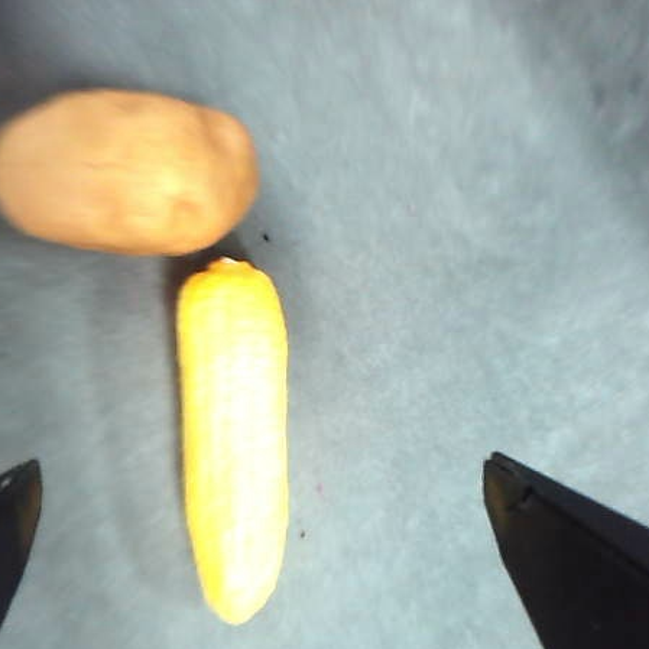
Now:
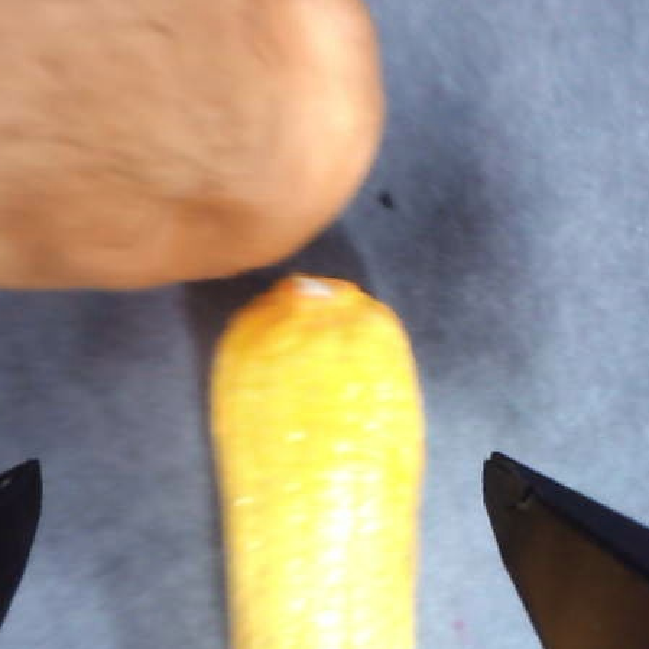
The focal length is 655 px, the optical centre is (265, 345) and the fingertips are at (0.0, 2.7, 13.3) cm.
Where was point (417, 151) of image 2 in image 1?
[280, 213]
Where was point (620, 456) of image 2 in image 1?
[402, 384]
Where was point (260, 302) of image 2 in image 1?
[201, 270]
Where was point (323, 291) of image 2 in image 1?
[233, 262]
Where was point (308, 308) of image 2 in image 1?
[226, 268]
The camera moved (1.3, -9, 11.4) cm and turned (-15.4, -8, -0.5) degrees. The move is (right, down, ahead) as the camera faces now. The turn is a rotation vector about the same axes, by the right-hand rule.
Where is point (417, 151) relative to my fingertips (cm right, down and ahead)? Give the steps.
Same point in image 1: (280, 213)
Lens distortion: small
Corrected for the turn = (280, 213) rotated by (15.4, 8, 0.5) degrees = (381, 11)
Parallax in y = 11 − 151 = -140 px
Pixels from centre = 11 − 345 = -334 px
Depth = (focal length × move down − pixels from centre × move ahead) ÷ parallax = (655 × (-9) − (-334) × 11.4) ÷ (-140) = (-5895 − (-3807.6)) ÷ (-140) = -2087.4 ÷ (-140) = 14.9 cm
Right of the camera = (x − centre x) × depth ÷ focal length = (417 − 265) × 14.9 ÷ 655 = 3.5 cm
Down from the camera = (y − centre y) × depth ÷ focal length = (151 − 345) × 14.9 ÷ 655 = -4.4 cm
From the fingertips = (right, down, depth) − fingertips = (3.5, -4.4, 14.9) − (0.0, 2.7, 13.3) = (3.5, -7.1, 1.6) cm
If I closed now, would that point be between the fingertips? no
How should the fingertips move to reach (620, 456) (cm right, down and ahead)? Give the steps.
Same point in image 1: (402, 384)
Lens distortion: small
Corrected for the turn = (402, 384) rotated by (15.4, 8, 0.5) degrees = (506, 205)
Parallax in y = 205 − 456 = -251 px
Pixels from centre = 205 − 345 = -140 px
Depth = (focal length × move down − pixels from centre × move ahead) ÷ parallax = (655 × (-9) − (-140) × 11.4) ÷ (-251) = (-5895 − (-1596)) ÷ (-251) = -4299 ÷ (-251) = 17.1 cm
Right of the camera = (x − centre x) × depth ÷ focal length = (620 − 265) × 17.1 ÷ 655 = 9.3 cm
Down from the camera = (y − centre y) × depth ÷ focal length = (456 − 345) × 17.1 ÷ 655 = 2.9 cm
From the fingertips = (right, down, depth) − fingertips = (9.3, 2.9, 17.1) − (0.0, 2.7, 13.3) = (9.3, 0.2, 3.8) cm
If I closed now, would that point be between the fingertips? no
